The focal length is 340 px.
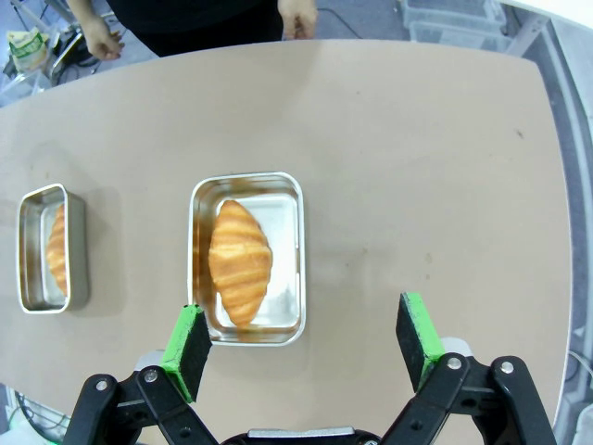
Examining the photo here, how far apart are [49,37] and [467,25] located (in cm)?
249.0

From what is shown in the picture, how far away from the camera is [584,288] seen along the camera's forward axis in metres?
1.12

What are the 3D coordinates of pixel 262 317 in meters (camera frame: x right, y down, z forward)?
(-0.040, 0.104, 0.390)

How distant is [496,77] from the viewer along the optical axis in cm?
39.5

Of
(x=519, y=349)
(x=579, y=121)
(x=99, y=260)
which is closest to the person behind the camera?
(x=519, y=349)

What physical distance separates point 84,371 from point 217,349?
23.4cm

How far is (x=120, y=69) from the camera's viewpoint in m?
0.47

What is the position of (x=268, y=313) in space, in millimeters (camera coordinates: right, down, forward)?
(-34, 99, 390)

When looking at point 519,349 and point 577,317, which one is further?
point 577,317

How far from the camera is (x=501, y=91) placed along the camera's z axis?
392 millimetres

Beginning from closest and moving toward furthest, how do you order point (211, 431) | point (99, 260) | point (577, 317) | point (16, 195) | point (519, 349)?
1. point (519, 349)
2. point (211, 431)
3. point (99, 260)
4. point (16, 195)
5. point (577, 317)

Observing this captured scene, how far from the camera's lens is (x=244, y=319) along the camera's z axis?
366mm

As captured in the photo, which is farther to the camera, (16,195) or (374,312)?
(16,195)

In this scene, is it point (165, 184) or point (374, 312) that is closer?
point (374, 312)

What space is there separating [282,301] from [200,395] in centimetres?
16.7

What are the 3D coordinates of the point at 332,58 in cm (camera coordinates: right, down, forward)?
(4.9, -23.5, 42.7)

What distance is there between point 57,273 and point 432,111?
0.56 meters

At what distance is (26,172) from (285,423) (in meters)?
0.60

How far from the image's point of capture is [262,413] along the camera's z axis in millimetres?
377

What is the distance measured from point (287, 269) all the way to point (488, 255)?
24.7cm

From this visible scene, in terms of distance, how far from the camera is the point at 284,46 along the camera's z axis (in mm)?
438

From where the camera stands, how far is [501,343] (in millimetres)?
352

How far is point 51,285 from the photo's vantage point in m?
0.44
